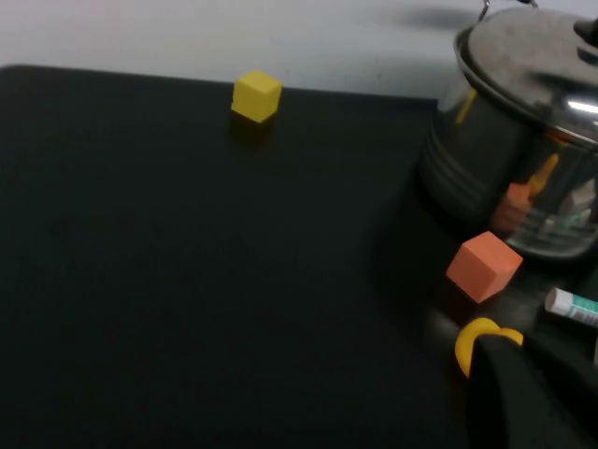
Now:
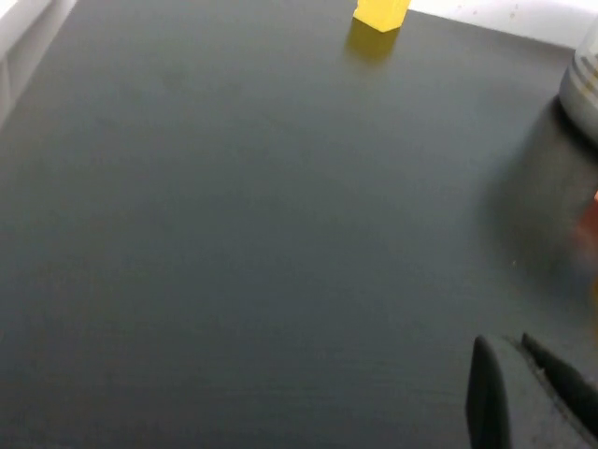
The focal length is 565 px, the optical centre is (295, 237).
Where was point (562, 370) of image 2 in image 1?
on the gripper
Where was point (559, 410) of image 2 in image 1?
on the gripper
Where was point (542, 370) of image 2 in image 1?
on the gripper
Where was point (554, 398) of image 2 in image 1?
on the gripper
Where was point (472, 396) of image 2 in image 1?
on the gripper
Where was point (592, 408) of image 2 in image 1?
on the gripper
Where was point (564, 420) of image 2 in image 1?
on the gripper
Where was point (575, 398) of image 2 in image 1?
on the gripper
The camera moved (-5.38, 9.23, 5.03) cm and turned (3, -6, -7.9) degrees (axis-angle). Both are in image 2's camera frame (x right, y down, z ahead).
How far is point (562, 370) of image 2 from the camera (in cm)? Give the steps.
In image 1: it moves with the camera, so can't triangulate
Depth by eye ≈ 9.5 cm
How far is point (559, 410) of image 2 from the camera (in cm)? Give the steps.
In image 1: it moves with the camera, so can't triangulate
Depth by eye ≈ 8.2 cm
